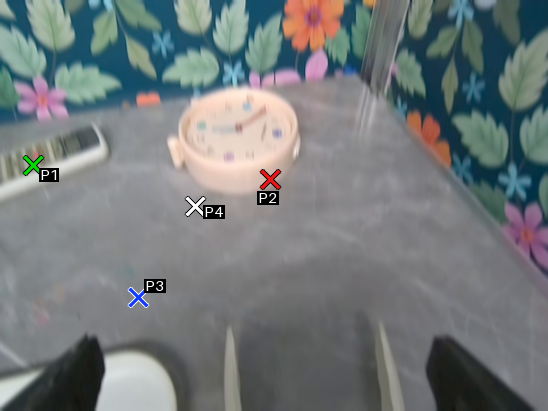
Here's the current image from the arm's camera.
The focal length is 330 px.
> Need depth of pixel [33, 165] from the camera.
approximately 12.9 inches
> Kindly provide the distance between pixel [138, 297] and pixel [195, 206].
approximately 3.6 inches
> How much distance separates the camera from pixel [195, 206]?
approximately 12.5 inches
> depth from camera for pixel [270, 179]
approximately 12.9 inches
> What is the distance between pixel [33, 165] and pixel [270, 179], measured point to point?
approximately 9.4 inches
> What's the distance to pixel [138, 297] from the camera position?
approximately 10.3 inches
